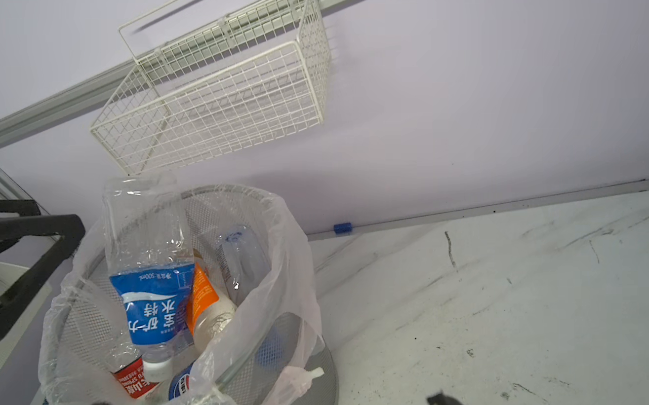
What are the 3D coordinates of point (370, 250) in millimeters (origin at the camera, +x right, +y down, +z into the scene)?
(78, 83, 619)

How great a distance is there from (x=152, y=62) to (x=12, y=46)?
0.786ft

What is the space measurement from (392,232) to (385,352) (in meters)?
0.21

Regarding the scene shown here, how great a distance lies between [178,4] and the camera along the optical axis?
0.42m

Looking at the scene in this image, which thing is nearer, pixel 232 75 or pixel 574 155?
pixel 232 75

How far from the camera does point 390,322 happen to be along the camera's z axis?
1.694ft

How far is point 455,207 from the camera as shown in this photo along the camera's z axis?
652mm

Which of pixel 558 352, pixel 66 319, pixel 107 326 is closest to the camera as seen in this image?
pixel 66 319

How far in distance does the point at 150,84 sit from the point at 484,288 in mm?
566

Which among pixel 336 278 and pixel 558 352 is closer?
pixel 558 352

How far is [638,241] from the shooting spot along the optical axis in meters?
0.52

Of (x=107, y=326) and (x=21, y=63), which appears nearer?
(x=107, y=326)

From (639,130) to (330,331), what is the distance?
0.51m

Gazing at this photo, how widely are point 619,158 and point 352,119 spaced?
39.6 centimetres

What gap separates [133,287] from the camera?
322 millimetres

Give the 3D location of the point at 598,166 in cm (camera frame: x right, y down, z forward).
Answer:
(40.7, -4.7, 58.9)

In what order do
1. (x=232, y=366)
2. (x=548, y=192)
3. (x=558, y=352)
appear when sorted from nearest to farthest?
(x=232, y=366), (x=558, y=352), (x=548, y=192)

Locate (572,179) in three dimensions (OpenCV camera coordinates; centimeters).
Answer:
(38.3, -3.1, 60.6)

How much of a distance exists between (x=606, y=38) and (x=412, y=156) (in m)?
0.25

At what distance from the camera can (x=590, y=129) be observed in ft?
1.80

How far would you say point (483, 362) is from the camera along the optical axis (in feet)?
1.49

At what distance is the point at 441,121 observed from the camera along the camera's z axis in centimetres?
54.0

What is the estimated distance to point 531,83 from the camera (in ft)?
1.65
